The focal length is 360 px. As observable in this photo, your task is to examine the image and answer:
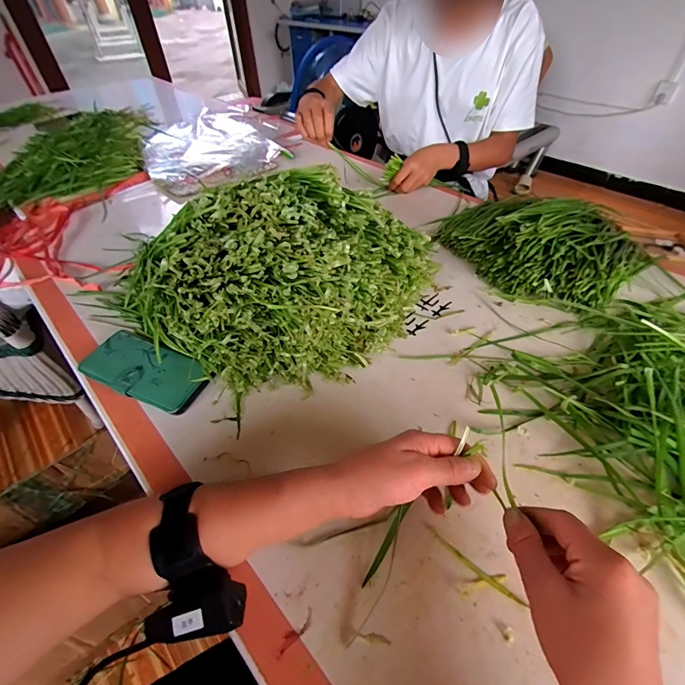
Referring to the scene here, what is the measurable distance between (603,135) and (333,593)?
9.101 feet

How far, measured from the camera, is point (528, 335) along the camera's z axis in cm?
49.4

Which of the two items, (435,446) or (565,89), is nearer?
(435,446)

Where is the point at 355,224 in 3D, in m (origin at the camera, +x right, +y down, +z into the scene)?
(0.018, -0.157, 0.484)

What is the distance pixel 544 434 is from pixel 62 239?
0.856 m

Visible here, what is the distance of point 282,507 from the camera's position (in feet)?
0.919

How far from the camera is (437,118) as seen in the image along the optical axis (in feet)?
2.830

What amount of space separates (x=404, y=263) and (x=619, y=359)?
28.5cm

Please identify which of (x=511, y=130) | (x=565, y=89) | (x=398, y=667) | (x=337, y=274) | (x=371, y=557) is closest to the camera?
(x=398, y=667)

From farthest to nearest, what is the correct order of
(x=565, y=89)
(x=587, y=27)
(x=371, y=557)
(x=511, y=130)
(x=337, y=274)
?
(x=565, y=89) > (x=587, y=27) > (x=511, y=130) > (x=337, y=274) > (x=371, y=557)

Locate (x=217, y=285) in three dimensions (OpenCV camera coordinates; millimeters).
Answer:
(-136, -62, 395)

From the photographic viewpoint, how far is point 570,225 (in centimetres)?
53.3

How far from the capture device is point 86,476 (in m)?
0.891

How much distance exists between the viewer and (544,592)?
218 mm

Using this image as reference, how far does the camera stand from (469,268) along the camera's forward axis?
60.4 cm

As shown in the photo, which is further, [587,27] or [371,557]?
[587,27]

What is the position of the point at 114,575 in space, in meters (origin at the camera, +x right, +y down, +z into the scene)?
(-0.172, 0.175, 0.273)

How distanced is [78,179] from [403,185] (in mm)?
747

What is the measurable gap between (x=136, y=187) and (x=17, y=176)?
24.2 centimetres

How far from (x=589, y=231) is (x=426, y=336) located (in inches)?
12.09

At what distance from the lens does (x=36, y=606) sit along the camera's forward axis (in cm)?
23.8

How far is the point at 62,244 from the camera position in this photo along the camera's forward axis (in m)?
0.670

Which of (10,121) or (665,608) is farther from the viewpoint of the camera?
(10,121)
